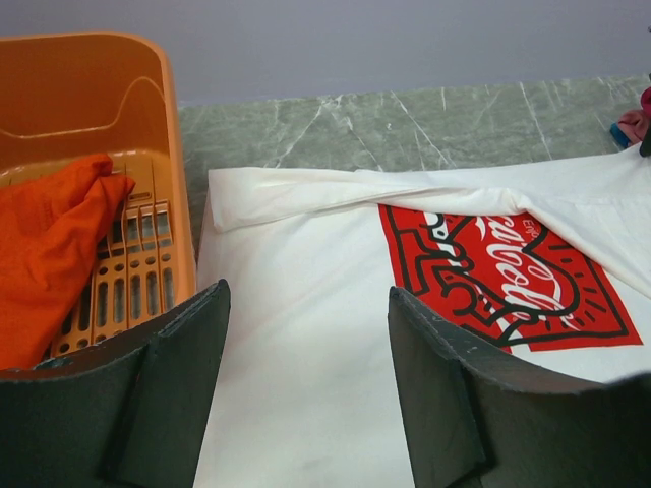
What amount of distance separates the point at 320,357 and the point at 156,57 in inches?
12.90

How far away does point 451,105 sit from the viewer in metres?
0.644

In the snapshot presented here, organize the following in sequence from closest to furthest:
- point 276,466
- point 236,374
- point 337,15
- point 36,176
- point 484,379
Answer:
1. point 484,379
2. point 276,466
3. point 236,374
4. point 36,176
5. point 337,15

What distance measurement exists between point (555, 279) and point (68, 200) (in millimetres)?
527

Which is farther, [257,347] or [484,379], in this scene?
[257,347]

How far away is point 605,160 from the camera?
1.933 ft

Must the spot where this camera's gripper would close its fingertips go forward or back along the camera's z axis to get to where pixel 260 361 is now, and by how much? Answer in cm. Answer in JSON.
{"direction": "forward", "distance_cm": 23.2}

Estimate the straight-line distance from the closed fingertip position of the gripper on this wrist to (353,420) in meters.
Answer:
0.251

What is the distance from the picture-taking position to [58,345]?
363mm

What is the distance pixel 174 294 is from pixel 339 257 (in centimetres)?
18.1

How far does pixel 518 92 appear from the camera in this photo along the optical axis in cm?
68.0

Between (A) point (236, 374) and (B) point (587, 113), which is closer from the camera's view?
(A) point (236, 374)

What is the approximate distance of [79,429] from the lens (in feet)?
0.199

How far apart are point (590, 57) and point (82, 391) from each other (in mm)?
883

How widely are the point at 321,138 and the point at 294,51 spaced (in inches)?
5.25

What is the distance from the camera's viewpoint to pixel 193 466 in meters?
0.113

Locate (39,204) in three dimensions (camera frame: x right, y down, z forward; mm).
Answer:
(-269, -40, 372)

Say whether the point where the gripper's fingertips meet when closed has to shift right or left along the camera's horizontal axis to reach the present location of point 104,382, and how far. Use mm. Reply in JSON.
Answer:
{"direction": "left", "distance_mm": 31}

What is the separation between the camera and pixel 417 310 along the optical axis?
11.5cm

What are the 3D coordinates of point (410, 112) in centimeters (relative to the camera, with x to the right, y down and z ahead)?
(13.6, -21.2, 62.6)

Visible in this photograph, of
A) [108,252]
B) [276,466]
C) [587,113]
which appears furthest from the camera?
[587,113]

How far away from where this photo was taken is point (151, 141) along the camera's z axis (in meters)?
0.482

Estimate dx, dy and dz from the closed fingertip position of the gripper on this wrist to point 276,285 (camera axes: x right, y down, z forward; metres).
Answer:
(-0.046, 0.024, 0.280)

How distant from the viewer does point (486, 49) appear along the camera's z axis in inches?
25.02

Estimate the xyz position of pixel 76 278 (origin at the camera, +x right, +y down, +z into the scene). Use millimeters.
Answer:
(-233, 30, 372)

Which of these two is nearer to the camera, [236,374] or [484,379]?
[484,379]

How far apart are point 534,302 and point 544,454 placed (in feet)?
1.435
